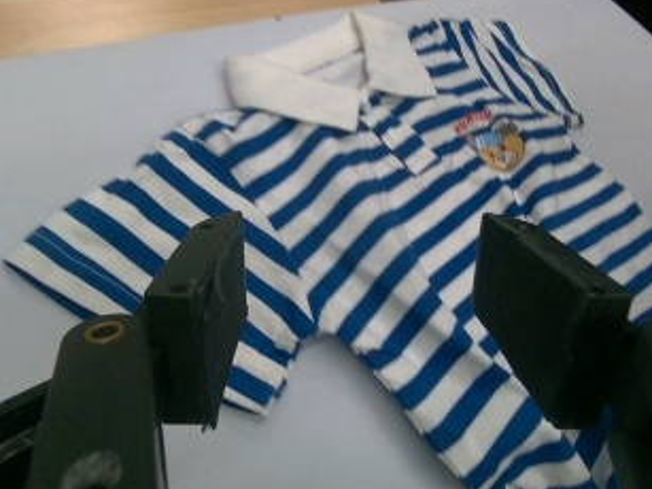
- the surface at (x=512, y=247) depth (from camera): 94mm
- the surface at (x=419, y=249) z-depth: 233mm
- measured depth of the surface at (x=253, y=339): 184mm
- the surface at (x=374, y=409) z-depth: 186mm
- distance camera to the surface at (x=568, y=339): 77mm
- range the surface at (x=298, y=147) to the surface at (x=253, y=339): 104mm
